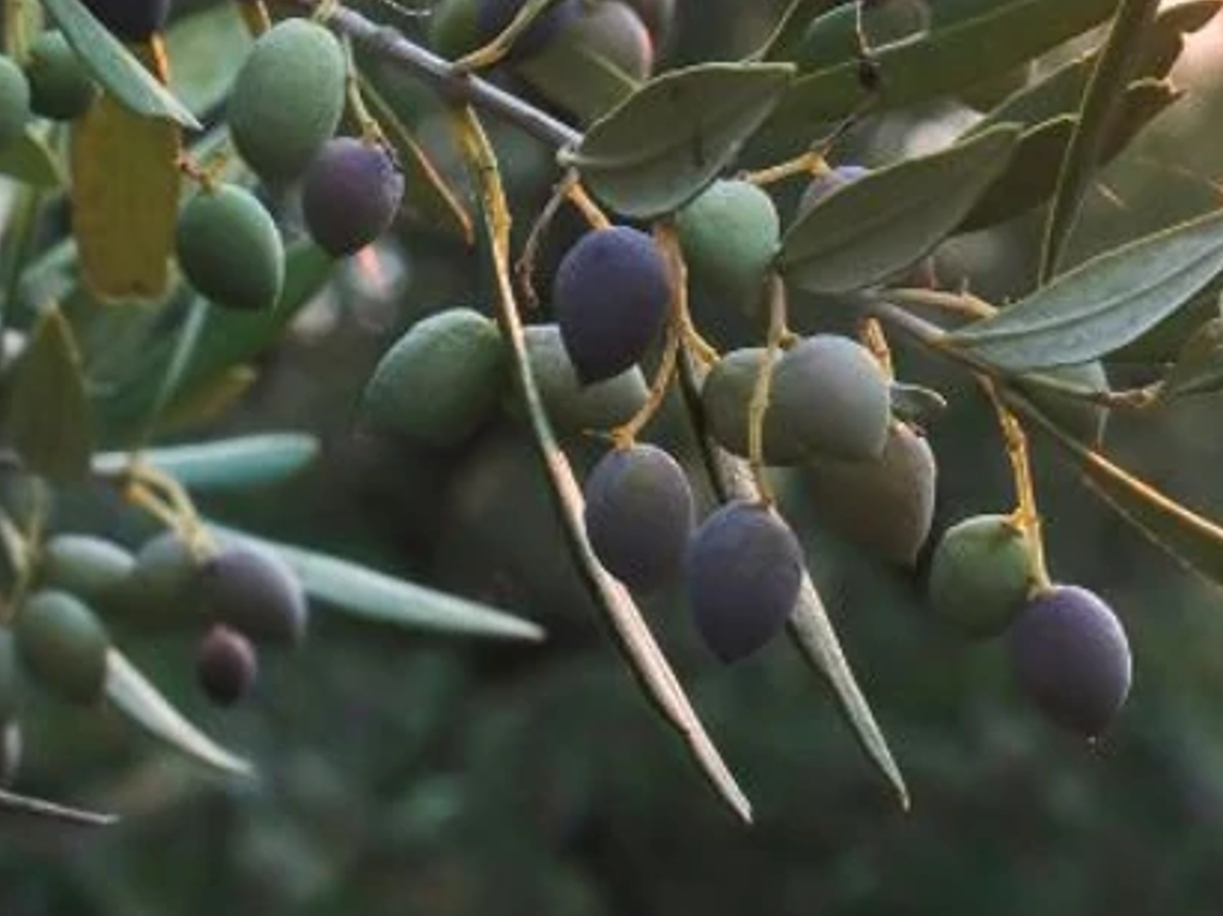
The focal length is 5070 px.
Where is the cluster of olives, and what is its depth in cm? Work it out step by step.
Pixel: (763, 435)
Opposite edges: (441, 310), (1132, 673)
Size in the image = √((1132 - 441)² + (673 - 310)²) = 781 px
Physical size ≈ 8.8 cm
Distance = focal length · physical size / size in the image = 5070 · 8.8 / 781 = 57.1 cm
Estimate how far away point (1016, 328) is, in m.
0.576
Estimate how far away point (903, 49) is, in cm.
60.3
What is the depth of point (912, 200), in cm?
57.0
